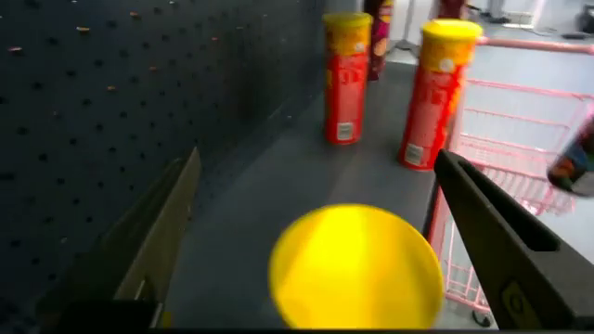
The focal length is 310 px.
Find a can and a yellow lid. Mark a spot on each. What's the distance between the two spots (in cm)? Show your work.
Can: pixel (450, 33), depth ~ 36.8 cm
Yellow lid: pixel (351, 19), depth ~ 43.6 cm
Gap across the image ~ 12.0 cm
Depth gap = 43.6 - 36.8 = 6.8 cm
Total distance = sqrt(gap across the image**2 + depth gap**2) = sqrt(12.0**2 + 6.8**2) = 13.8 cm
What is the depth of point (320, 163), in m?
0.542
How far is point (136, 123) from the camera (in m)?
0.326
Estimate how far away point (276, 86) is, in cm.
56.6
